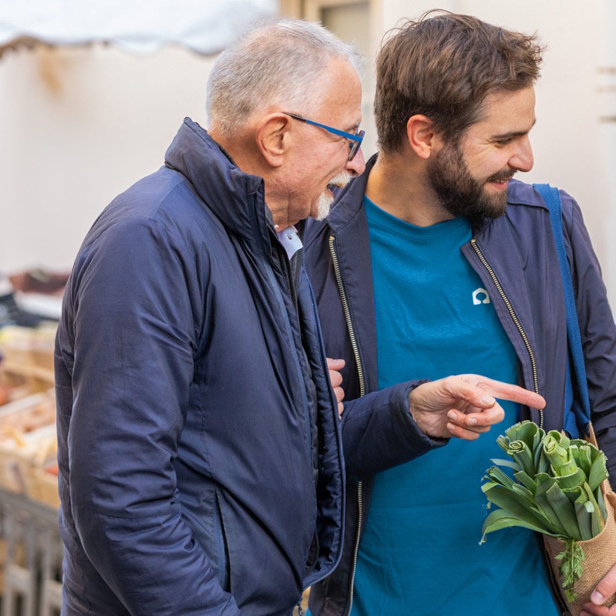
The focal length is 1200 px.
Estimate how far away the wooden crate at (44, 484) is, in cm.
503.9
